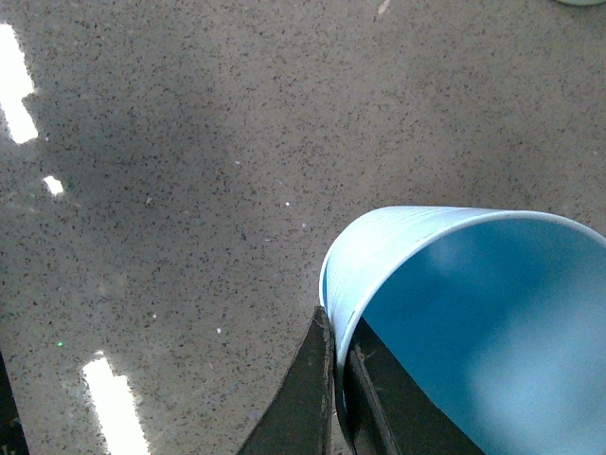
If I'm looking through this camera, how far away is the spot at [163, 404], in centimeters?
23.8 cm.

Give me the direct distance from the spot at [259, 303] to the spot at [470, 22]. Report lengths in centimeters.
27.8 cm.

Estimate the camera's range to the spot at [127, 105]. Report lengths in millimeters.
266 mm.

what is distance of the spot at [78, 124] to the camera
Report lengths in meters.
0.260 m.

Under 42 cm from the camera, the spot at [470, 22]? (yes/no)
Yes.

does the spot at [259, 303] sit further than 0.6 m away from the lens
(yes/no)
No.

